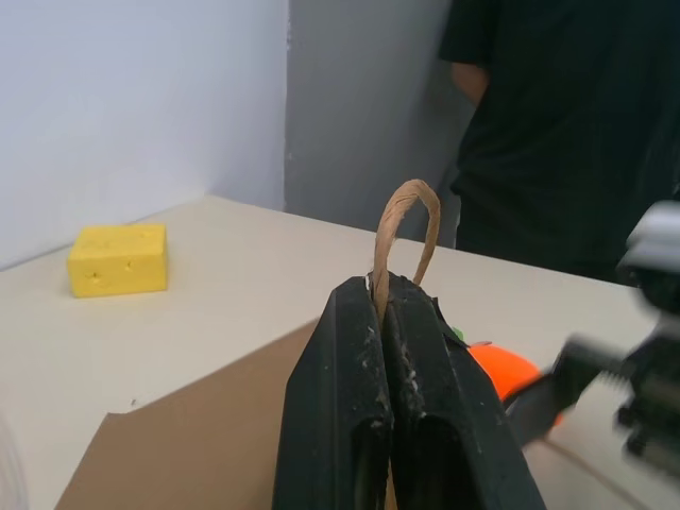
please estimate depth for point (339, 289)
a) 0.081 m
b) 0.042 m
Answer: a
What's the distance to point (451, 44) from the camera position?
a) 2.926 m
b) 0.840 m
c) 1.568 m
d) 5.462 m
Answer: b
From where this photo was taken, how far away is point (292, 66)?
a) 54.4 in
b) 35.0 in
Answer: b
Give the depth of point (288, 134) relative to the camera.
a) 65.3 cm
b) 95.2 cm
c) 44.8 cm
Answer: b
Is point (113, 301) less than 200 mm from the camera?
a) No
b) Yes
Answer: a
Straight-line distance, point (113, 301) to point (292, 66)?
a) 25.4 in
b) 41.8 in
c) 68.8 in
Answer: a
